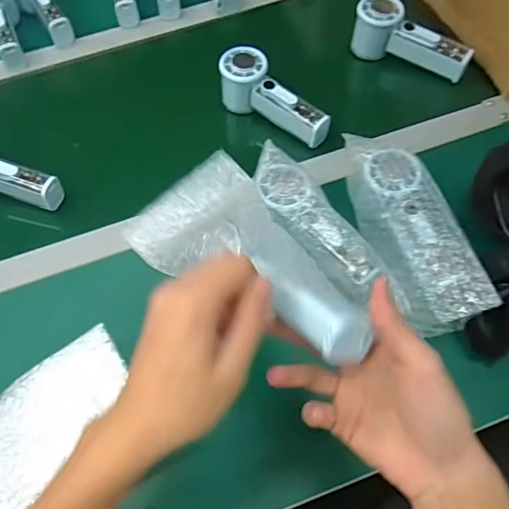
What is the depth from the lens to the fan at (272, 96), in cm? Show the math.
Edges: (220, 57), (316, 148)
Actual size across the view: about 16.1 cm
Size in the image = sqrt((316 - 220)^2 + (148 - 57)^2) = 132 px
Focal length: about 490 px
Depth = focal length * actual size / size in the image = 490 * 16.1 / 132 = 59.8 cm
